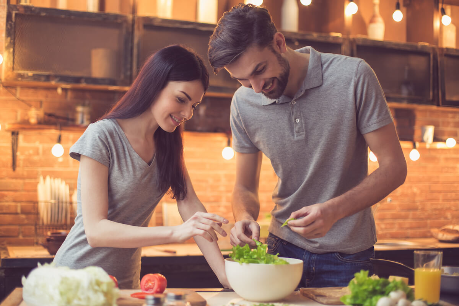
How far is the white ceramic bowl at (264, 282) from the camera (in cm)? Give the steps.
Opposite edges: (225, 274), (302, 274)
Actual size ≈ 19.1 cm
Size in pixels = 302 − 225 = 77 px
Focal length ≈ 440 px
Distance = focal length × actual size / size in pixels = 440 × 19.1 / 77 = 109.1 cm
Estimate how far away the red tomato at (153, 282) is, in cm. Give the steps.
Opposite edges: (140, 283), (166, 283)
Actual size ≈ 7.0 cm
Size in pixels = 166 − 140 = 26 px
Distance = focal length × actual size / size in pixels = 440 × 7.0 / 26 = 118.5 cm
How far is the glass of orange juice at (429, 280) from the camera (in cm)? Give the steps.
Opposite edges: (428, 250), (428, 303)
Actual size ≈ 13.4 cm
Size in pixels = 303 − 250 = 53 px
Distance = focal length × actual size / size in pixels = 440 × 13.4 / 53 = 111.2 cm
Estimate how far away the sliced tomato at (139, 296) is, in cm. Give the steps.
Opposite edges: (130, 294), (150, 293)
Actual size ≈ 5.1 cm
Size in pixels = √((150 − 130)² + (294 − 293)²) = 20 px
Distance = focal length × actual size / size in pixels = 440 × 5.1 / 20 = 112.2 cm
